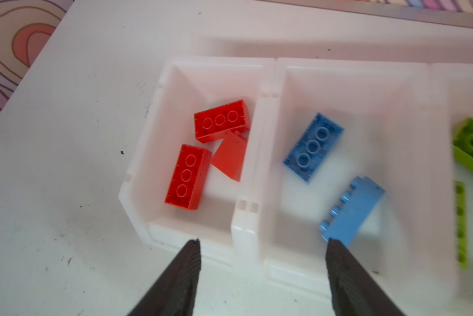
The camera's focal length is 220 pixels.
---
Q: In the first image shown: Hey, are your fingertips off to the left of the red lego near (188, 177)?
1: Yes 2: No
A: 2
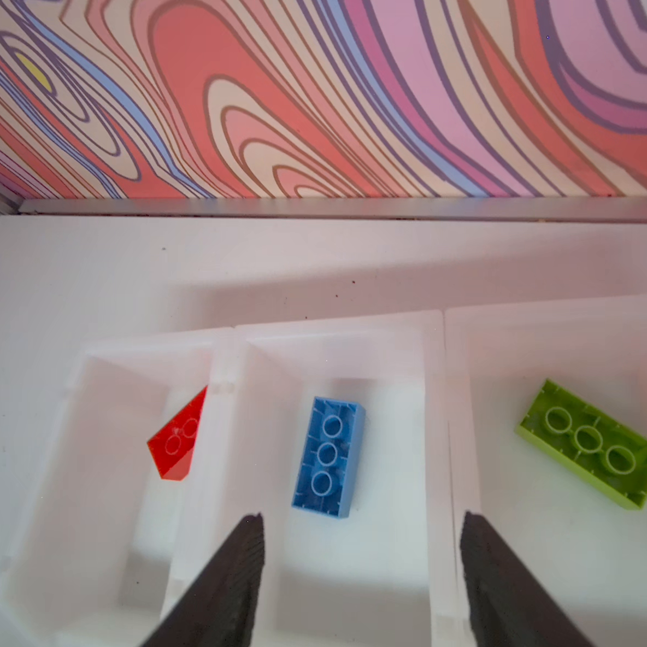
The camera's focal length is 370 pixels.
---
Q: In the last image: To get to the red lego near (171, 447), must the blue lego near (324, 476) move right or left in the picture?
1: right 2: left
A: 2
